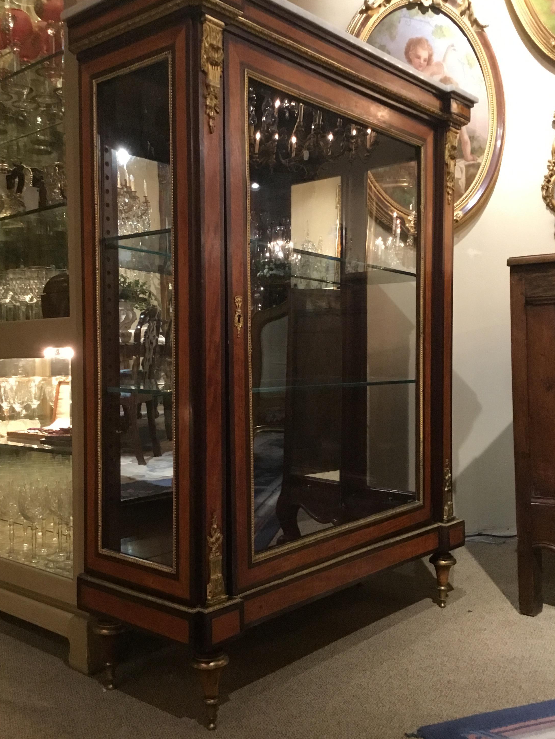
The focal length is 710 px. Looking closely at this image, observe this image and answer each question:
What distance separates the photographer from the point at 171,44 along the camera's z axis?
5.09 ft

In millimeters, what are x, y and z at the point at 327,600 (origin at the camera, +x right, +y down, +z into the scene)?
(167, 779, 2392)

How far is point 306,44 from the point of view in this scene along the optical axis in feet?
5.81

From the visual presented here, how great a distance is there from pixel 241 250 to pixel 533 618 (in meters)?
1.49

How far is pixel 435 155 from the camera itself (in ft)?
7.49

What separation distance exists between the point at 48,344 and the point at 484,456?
1.98 metres

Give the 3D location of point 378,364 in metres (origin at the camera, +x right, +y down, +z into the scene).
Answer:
(0.32, -0.02, 2.24)

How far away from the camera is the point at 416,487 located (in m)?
2.25

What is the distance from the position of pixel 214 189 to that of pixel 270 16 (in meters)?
0.47

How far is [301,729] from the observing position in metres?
1.56

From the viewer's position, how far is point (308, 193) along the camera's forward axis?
6.94 ft

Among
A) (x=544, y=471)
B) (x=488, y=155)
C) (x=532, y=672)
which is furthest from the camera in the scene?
(x=488, y=155)

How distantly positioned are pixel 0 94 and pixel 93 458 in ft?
4.28

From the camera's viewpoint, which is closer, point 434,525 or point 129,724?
point 129,724

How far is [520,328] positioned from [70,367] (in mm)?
1358

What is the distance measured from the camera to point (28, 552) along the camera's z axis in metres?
2.16

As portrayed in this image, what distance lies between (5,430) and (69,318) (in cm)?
63

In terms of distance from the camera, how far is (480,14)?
3.00 m

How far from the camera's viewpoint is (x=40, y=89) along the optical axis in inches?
82.4

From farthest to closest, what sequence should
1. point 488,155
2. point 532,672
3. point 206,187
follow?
point 488,155 > point 532,672 > point 206,187

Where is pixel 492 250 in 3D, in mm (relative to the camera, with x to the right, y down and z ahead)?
(927, -514, 3058)

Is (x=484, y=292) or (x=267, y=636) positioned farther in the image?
(x=484, y=292)

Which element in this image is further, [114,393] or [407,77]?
[407,77]
